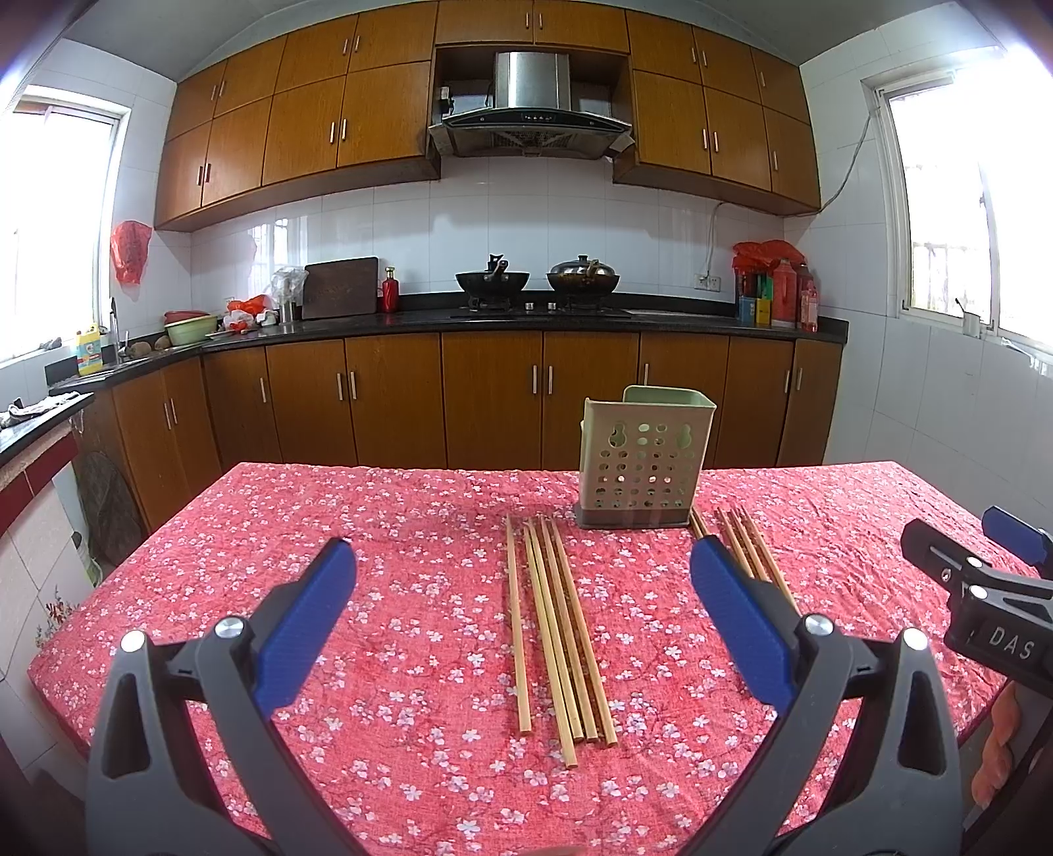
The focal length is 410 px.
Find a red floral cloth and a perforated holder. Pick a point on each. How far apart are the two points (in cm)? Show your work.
Red floral cloth: at (400, 723), depth ~ 18.9 cm
Perforated holder: at (645, 444), depth ~ 37.4 cm
Gap across the image ~ 25.2 cm
Depth gap = 37.4 - 18.9 = 18.5 cm
Distance = sqrt(gap across the image**2 + depth gap**2) = sqrt(25.2**2 + 18.5**2) = 31.3 cm
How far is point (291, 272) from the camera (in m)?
1.657
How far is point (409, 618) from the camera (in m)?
0.280
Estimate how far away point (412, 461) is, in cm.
153.9
